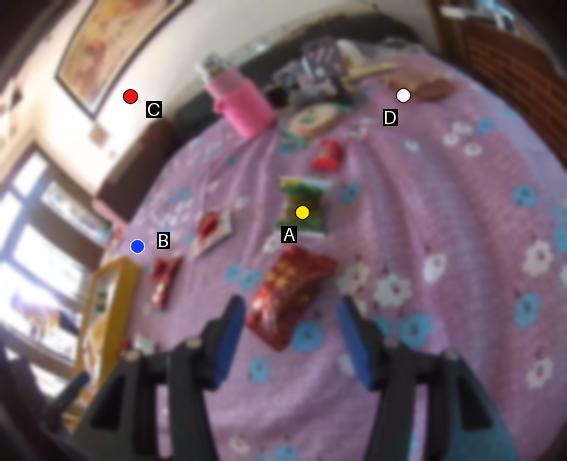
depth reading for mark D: 224 millimeters
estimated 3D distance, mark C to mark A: 2242 millimeters
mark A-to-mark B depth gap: 214 millimeters
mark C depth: 1253 millimeters
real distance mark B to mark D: 579 millimeters
